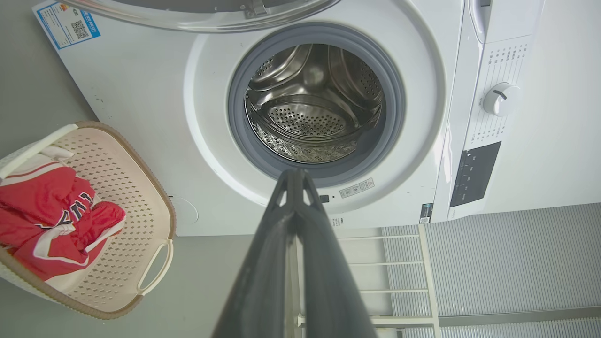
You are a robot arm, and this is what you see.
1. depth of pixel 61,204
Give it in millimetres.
361 millimetres.
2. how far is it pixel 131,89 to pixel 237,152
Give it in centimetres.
23.6 centimetres.
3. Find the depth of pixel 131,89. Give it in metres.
0.440 metres.
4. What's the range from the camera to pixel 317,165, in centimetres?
56.4 centimetres.
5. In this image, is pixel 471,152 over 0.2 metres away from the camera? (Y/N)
Y.
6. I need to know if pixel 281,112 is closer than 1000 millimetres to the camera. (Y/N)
Y.
